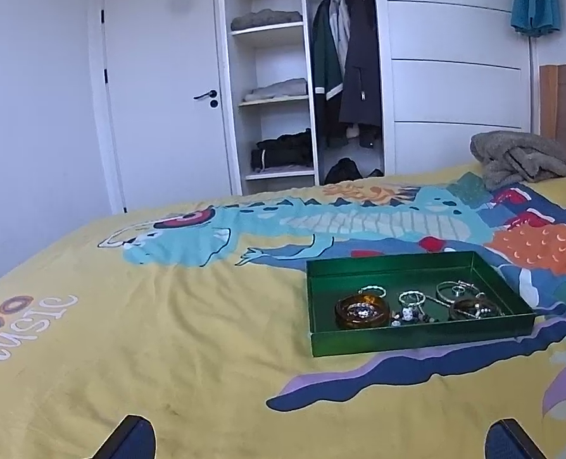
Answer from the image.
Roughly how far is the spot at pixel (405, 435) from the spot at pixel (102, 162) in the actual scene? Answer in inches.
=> about 110 in
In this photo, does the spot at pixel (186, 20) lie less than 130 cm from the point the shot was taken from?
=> nope
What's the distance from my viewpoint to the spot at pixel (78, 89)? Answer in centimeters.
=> about 230 cm
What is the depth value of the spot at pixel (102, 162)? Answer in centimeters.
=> about 260 cm
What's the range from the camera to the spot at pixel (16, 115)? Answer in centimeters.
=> about 176 cm
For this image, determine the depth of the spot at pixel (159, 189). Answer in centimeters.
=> about 261 cm
